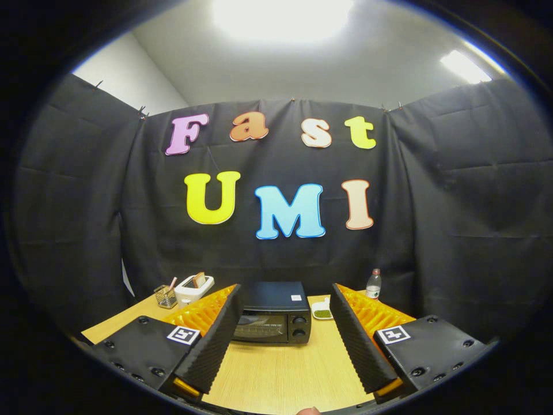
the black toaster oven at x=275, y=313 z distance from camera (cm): 45
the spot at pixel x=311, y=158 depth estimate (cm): 110
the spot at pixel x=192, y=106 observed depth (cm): 122
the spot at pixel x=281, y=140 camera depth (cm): 112
